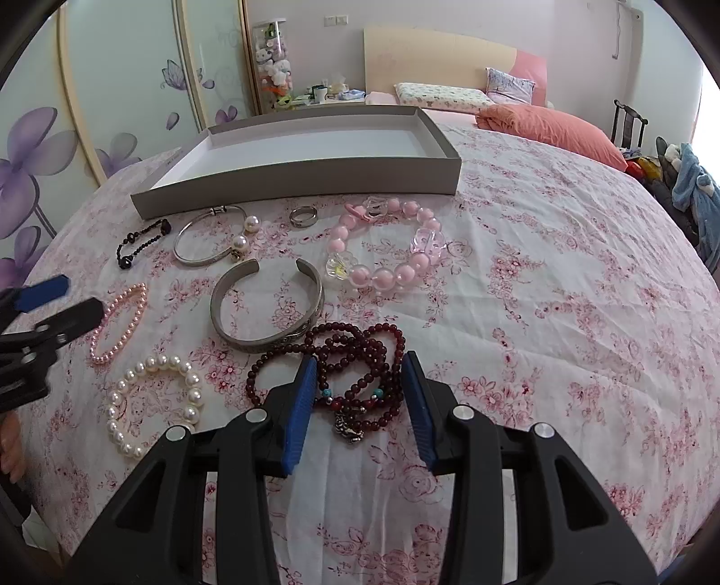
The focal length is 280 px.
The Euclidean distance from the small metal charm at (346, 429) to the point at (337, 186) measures 18 centimetres.
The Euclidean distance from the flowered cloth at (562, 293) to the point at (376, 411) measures 14 centimetres.
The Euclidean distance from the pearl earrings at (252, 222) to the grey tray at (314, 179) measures 6 centimetres.
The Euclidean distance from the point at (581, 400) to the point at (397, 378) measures 10 centimetres.
